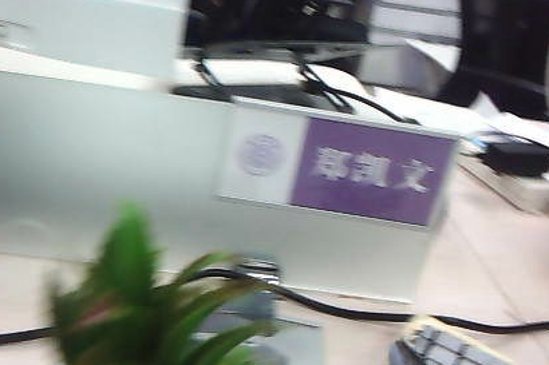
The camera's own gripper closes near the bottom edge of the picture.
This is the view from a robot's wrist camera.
How much more must the gripper move forward for its fingers to be level with the crown near (x=139, y=348) in centimetres?
5.2
Please say whether the crown near (x=139, y=348) lies to the right of the robot's hand.
nope
